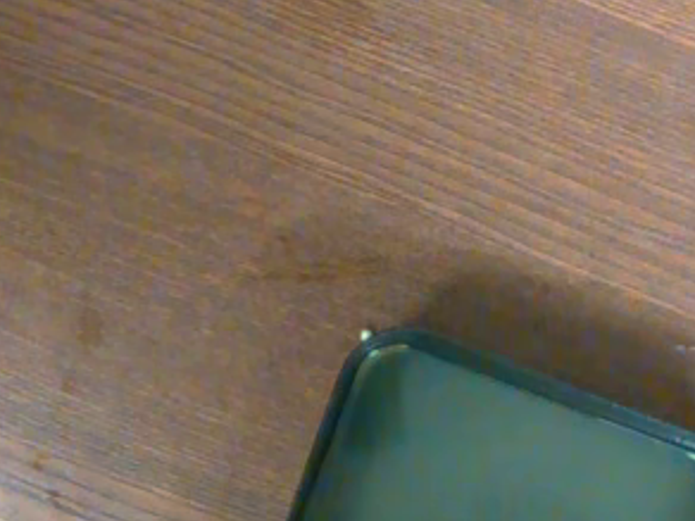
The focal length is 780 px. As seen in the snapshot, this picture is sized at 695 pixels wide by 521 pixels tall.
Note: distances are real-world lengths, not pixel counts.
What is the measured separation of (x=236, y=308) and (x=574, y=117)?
159 mm

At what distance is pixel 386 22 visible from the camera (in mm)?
324

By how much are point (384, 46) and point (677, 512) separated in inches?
8.76

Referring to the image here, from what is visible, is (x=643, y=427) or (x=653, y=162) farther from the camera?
(x=653, y=162)

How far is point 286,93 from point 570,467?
0.190m

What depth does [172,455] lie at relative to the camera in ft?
1.008

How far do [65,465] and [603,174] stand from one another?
250 mm

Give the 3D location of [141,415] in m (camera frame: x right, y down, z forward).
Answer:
(-0.084, 0.063, 0.308)

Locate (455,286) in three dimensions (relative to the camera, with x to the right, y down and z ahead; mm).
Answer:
(44, 11, 317)

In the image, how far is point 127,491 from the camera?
306 mm

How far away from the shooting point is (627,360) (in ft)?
1.044

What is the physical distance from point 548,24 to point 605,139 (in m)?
0.053

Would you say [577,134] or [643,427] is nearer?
[643,427]

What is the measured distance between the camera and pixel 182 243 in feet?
1.029

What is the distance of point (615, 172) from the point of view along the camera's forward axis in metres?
0.324

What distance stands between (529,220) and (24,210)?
0.678 ft

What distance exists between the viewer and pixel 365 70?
322 mm

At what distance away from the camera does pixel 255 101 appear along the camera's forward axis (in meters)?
0.319

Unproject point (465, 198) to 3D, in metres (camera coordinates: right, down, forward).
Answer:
(0.048, -0.025, 0.320)

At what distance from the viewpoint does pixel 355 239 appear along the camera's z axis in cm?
31.7
